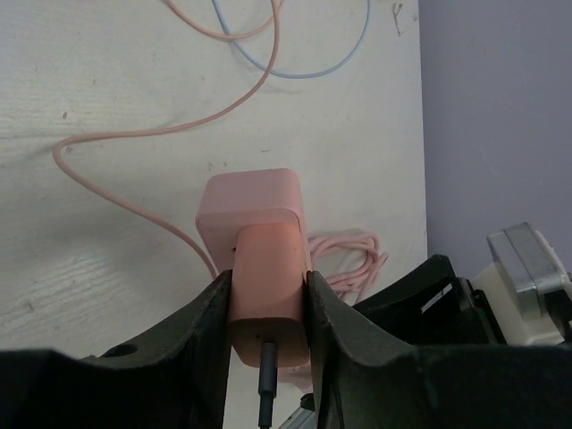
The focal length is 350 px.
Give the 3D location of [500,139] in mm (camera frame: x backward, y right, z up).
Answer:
(-588, 357, 132)

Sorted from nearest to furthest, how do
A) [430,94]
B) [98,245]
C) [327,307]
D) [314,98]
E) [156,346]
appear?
[156,346]
[327,307]
[98,245]
[314,98]
[430,94]

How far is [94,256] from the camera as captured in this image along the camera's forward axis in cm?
20.8

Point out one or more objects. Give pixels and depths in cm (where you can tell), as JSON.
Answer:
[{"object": "pink plug", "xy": [268, 268], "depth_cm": 12.4}, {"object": "dark cable", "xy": [265, 380]}]

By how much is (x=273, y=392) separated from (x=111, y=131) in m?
0.18

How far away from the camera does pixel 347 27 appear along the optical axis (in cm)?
40.5

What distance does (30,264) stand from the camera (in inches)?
7.22

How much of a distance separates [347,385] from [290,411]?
35.0 centimetres

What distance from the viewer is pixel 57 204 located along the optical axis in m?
0.19

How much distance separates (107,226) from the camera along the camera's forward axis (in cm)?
21.3

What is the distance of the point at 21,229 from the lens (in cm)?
17.9

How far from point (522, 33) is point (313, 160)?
1.443ft

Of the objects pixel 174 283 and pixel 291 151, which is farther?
pixel 291 151

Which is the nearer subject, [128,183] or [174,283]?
[128,183]

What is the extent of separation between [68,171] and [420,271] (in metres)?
0.23

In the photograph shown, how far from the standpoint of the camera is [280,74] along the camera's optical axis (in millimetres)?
322

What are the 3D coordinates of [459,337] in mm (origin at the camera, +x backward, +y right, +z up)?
(-219, 106, -76)

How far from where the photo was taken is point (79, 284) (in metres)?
0.20
